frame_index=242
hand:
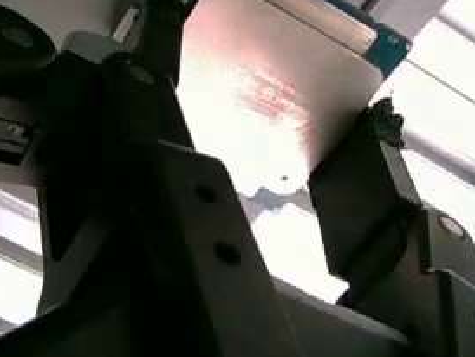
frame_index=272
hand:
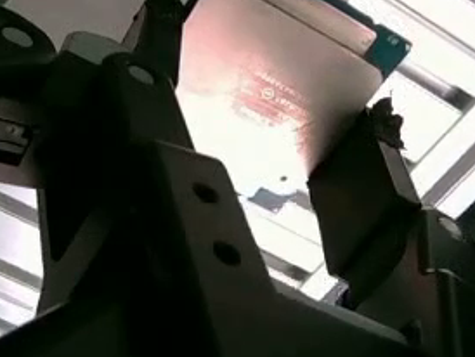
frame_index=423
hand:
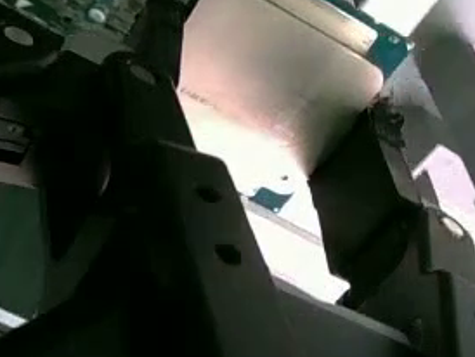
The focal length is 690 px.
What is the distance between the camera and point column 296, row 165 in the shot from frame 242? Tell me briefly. Close to 0.154 meters.
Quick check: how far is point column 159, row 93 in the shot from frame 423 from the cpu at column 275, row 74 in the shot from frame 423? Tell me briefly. Looks like 0.041 meters.
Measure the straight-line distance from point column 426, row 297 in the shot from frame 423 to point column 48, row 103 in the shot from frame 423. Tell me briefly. Around 0.062 meters, point to point.
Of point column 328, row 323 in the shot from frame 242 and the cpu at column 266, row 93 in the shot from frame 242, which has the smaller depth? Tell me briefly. Point column 328, row 323 in the shot from frame 242 is closer.
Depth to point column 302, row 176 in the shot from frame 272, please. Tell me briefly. Maybe 0.160 meters.
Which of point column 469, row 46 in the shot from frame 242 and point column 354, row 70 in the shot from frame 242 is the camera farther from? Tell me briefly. Looks like point column 469, row 46 in the shot from frame 242.
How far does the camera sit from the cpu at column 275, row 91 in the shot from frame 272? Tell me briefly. 0.148 meters.
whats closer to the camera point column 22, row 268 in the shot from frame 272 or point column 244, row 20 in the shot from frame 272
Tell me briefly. Point column 244, row 20 in the shot from frame 272 is closest.
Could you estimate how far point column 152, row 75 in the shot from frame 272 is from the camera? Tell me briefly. About 0.113 meters from the camera.
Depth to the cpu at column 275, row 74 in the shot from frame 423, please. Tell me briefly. 0.141 meters.
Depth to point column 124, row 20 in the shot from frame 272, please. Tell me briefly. It's about 0.267 meters away.
